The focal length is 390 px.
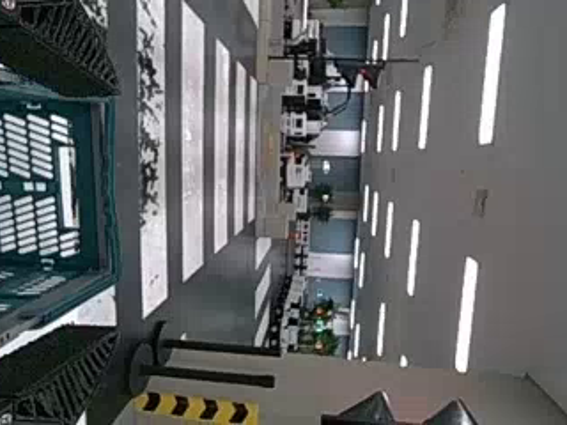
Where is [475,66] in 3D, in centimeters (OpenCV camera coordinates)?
(206.0, -157.5, 420.4)

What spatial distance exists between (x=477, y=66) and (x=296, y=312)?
7.507 meters

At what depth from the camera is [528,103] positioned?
121.78 inches

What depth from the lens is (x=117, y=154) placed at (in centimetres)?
207.9

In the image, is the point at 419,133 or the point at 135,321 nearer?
the point at 135,321

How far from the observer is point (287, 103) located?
356.46 inches

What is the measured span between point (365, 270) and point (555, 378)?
356.87 inches

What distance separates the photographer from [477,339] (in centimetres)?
379.4

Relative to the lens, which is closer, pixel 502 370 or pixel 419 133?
pixel 502 370

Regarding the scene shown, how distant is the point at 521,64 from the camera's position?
10.650ft

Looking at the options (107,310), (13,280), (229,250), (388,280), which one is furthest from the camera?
(388,280)

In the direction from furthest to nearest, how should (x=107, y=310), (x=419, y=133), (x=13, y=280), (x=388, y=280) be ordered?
(x=388, y=280)
(x=419, y=133)
(x=107, y=310)
(x=13, y=280)

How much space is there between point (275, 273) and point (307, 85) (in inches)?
192.51

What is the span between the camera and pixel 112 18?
6.385 feet

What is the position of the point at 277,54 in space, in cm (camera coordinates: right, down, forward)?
(-11.3, -267.6, 645.1)

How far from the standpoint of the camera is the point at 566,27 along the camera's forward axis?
8.815 ft

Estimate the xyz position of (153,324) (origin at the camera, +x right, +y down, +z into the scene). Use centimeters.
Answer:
(-91.7, 79.2, 265.1)

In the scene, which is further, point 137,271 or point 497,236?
point 497,236

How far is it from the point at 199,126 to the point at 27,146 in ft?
10.286

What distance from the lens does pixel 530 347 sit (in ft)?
9.516

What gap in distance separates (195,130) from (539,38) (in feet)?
9.209

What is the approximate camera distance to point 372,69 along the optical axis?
6.105 m

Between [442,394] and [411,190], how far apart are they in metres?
4.663
